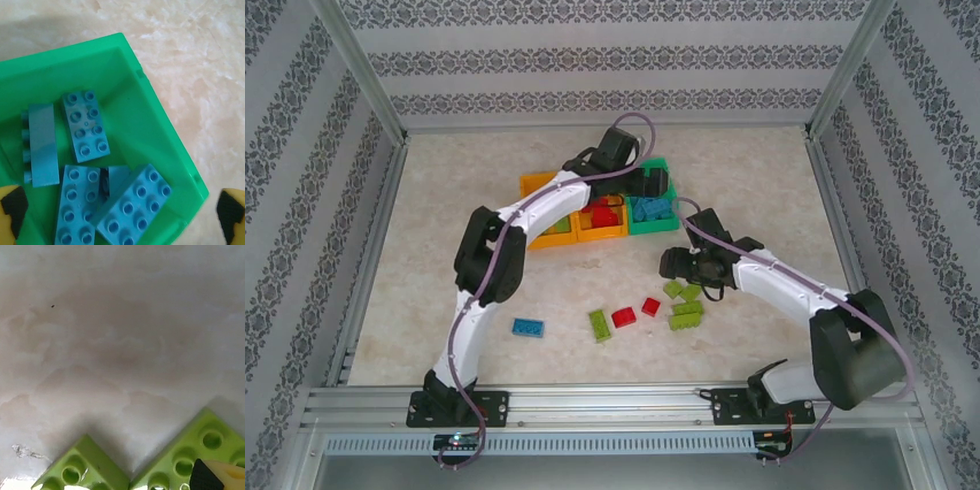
**Question:** how far ahead of the gripper tips is the small lime brick near <81, 482> along its axis
A rough figure will do.
**Answer:** 25 mm in the pointing direction.

**Question:** My hand camera: how far up or down to the small lime brick near <81, 482> from my aim? A rough figure will do.
**Answer:** 30 mm down.

**Question:** Report the distance the longer lime brick near <182, 472> lies ahead of the fingertips along the gripper's heading. A rough figure will do.
**Answer:** Roughly 22 mm.

**Question:** Could you work out how far sideways the hand has to go to line up with the longer lime brick near <182, 472>? A rough figure will do.
**Answer:** I'd say 40 mm to the right.

